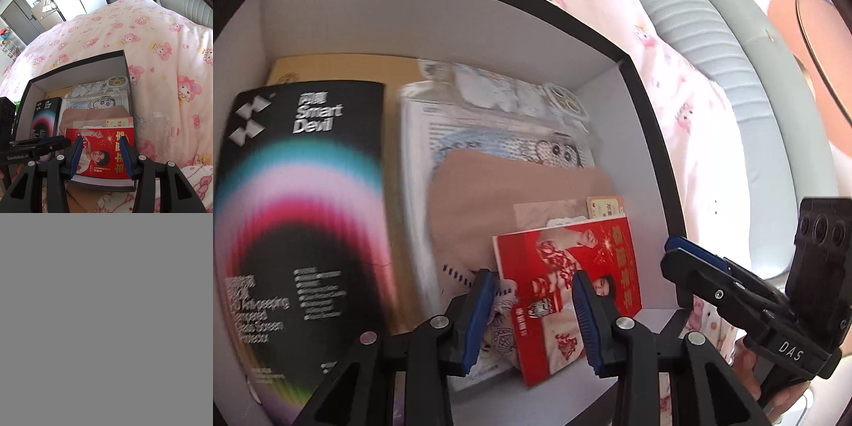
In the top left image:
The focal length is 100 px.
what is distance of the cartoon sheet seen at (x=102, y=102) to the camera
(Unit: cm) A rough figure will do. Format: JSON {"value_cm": 22}
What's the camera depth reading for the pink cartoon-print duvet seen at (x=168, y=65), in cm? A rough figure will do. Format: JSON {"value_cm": 23}
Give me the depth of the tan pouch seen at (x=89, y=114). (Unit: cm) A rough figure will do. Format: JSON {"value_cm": 21}
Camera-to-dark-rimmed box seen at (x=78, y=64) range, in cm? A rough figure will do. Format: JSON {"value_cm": 21}
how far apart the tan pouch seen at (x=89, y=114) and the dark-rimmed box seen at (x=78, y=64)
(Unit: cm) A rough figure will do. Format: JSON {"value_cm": 12}
